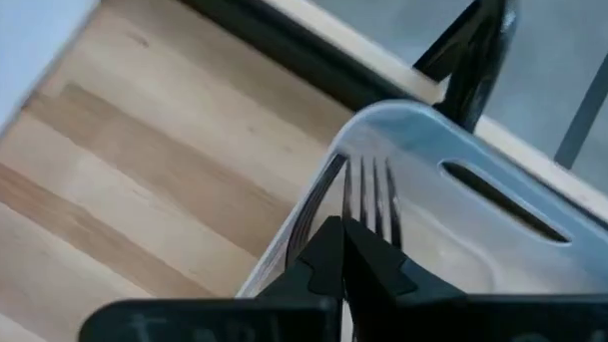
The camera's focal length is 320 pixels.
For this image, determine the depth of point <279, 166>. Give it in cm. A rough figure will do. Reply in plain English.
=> The depth is 18 cm.
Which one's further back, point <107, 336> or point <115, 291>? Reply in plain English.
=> Point <115, 291> sits farther back.
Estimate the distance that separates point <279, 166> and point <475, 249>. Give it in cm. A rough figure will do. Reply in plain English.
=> Around 12 cm.
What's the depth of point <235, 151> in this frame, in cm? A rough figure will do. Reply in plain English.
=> Point <235, 151> sits about 18 cm away.
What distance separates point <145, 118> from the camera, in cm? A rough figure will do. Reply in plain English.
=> 18 cm.
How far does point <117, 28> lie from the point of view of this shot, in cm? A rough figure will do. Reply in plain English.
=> Roughly 18 cm from the viewpoint.
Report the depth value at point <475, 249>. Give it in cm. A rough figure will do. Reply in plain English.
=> Point <475, 249> sits about 18 cm away.
